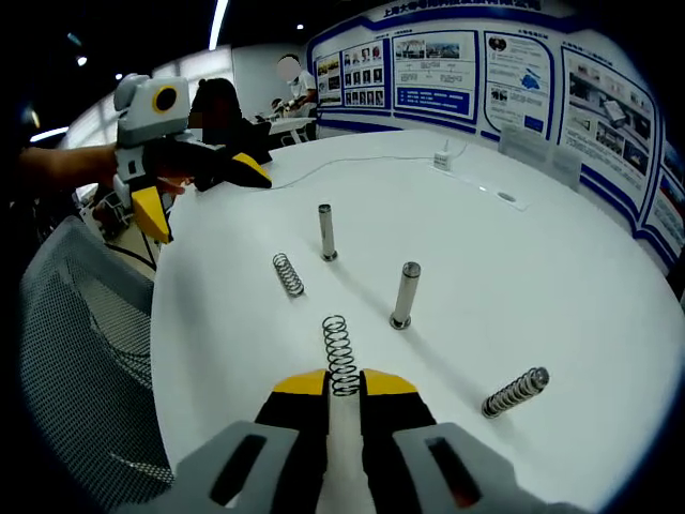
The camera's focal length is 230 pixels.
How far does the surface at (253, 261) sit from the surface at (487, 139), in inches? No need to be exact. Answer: 91 inches
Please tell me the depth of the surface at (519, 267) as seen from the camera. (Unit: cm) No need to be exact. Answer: 21 centimetres
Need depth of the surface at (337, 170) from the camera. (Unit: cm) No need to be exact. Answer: 45 centimetres
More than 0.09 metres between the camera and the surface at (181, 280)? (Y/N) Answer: Y
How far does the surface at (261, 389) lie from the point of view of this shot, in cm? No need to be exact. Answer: 13 centimetres
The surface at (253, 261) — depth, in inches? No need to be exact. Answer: 9 inches
